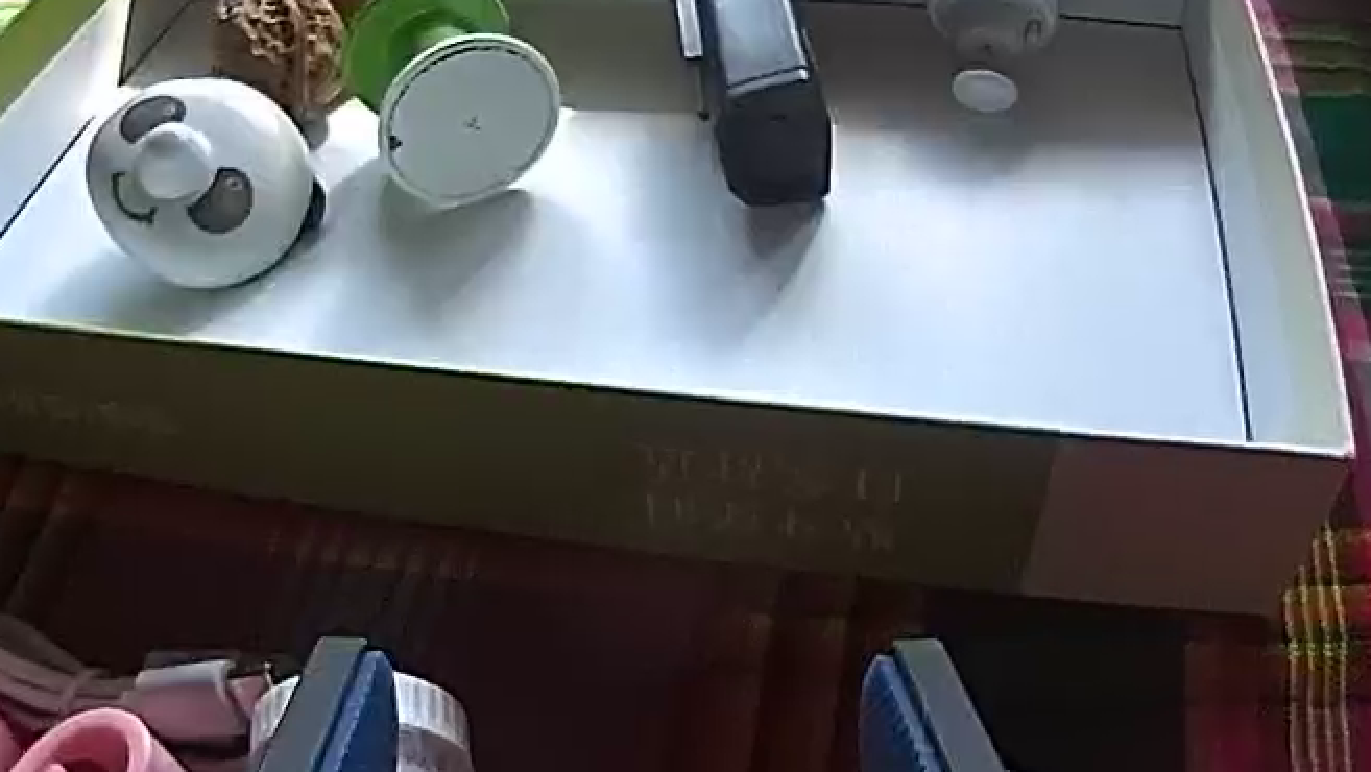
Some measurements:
If you pull the round white gadget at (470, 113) toward the centre of the photo, on which side of it are you, left or right?
Right
Because of the round white gadget, which side of the frame is the risky lane, right or left?
Left
